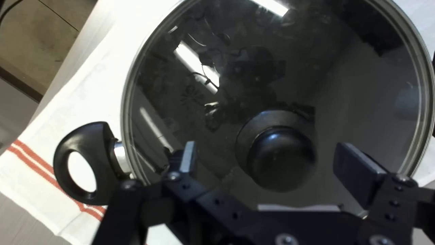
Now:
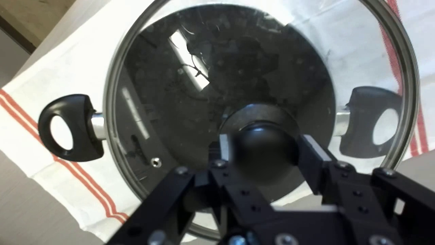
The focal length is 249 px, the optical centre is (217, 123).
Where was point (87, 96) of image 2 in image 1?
[105, 122]
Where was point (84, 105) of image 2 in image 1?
[103, 134]
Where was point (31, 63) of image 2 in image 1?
[45, 105]
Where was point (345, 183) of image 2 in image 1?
on the gripper
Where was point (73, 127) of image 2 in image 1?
[93, 162]
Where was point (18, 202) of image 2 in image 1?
out of view
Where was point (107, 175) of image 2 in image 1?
hidden
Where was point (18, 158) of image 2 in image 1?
[42, 214]
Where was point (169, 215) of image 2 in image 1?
on the gripper
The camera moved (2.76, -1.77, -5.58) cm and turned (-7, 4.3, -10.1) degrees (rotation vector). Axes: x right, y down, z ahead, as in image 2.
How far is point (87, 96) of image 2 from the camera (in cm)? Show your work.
In image 1: (105, 122)
Lens distortion: small
Without the rotation = (105, 122) rotated by (7, -4.3, 10.1) degrees = (85, 68)
Shift in y = 68 - 96 = -28 px
Pixels from centre = 68 - 123 = -55 px
Depth = (focal length × move down - pixels from centre × move ahead) / shift = (249 × (-1.77) - (-55) × (-5.58)) / (-28) = (-440.73 - 306.9) / (-28) = -747.63 / (-28) = 26.7 cm
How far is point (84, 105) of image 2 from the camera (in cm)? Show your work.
In image 1: (103, 134)
Lens distortion: small
Without the rotation = (103, 134) rotated by (7, -4.3, 10.1) degrees = (81, 81)
Shift in y = 81 - 105 = -24 px
Pixels from centre = 81 - 123 = -42 px
Depth = (focal length × move down - pixels from centre × move ahead) / shift = (249 × (-1.77) - (-42) × (-5.58)) / (-24) = (-440.73 - 234.36) / (-24) = -675.09 / (-24) = 28.1 cm
